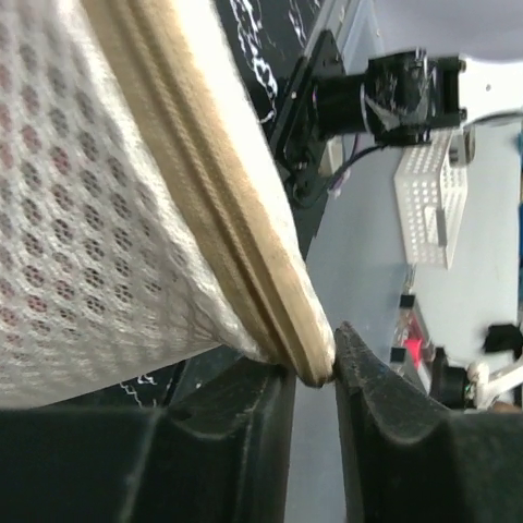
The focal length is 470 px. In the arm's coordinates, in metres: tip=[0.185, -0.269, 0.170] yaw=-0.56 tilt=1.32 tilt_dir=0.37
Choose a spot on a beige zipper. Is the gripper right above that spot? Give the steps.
Beige zipper: at (144, 29)
Spot straight below the gripper: (0, 306)
Error right in the picture ~ -0.084 m, ignoring height (the point only appears right of the landing spot because of the viewpoint)
Error up in the picture ~ 0.051 m
Picture right, in the arm's axes = (cos(yaw), sin(yaw)) = (cos(-0.56), sin(-0.56)) = (0.847, -0.531)
Picture up, in the arm's axes = (-sin(yaw), cos(yaw)) = (0.531, 0.847)
Move = error right * picture right + error up * picture up = -0.084 * (0.847, -0.531) + 0.051 * (0.531, 0.847) = (-0.044, 0.088) m
New position = tip + move = (0.185, -0.269) + (-0.044, 0.088) = (0.141, -0.181) m
Distance to move = sqrt((-0.044)**2 + 0.088**2) = 0.098 m
Lined up (within 0.02 m)? 0.098 >= 0.02, so no
